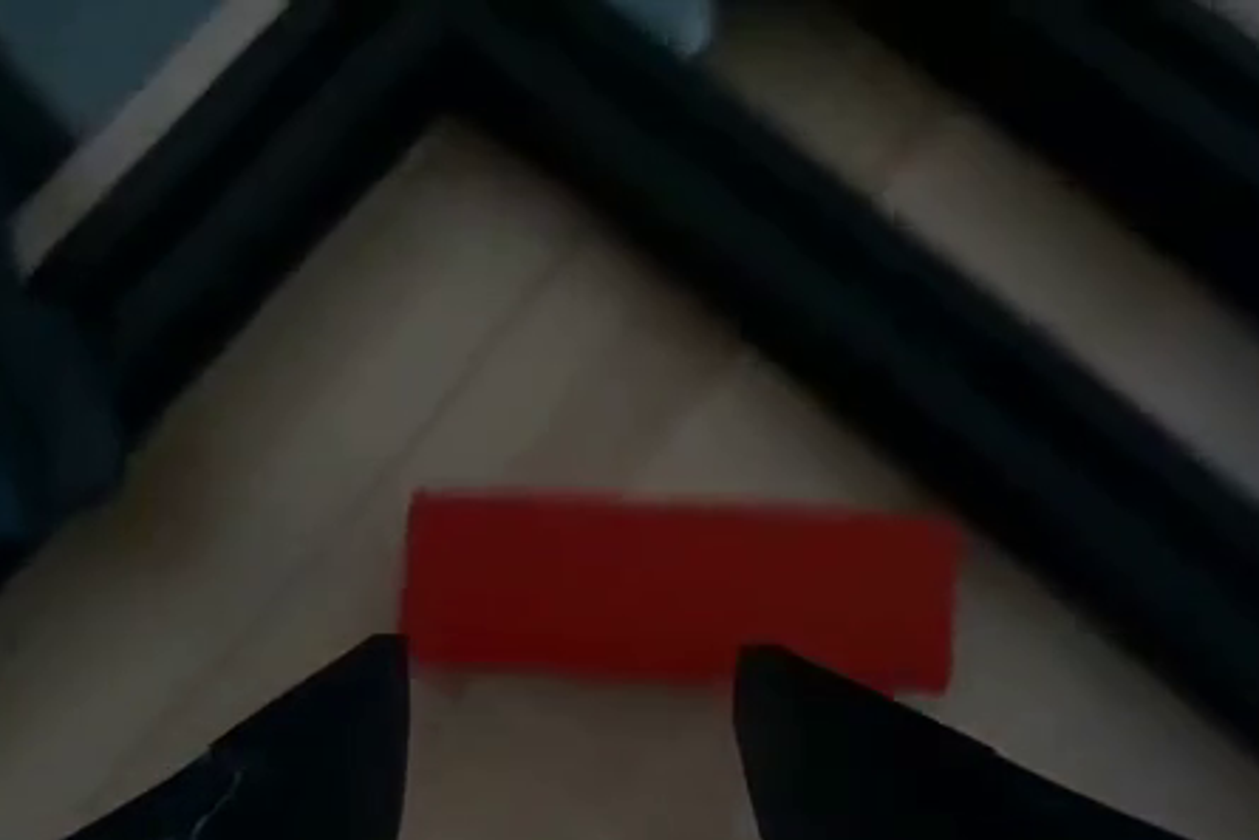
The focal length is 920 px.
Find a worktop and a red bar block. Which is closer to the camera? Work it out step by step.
Worktop: at (516, 284), depth ≈ 14.6 cm
Red bar block: at (680, 589), depth ≈ 12.6 cm
Comparison: 12.6 < 14.6
Closer: red bar block
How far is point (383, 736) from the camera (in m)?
0.092
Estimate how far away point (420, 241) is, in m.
0.147
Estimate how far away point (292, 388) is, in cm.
14.4
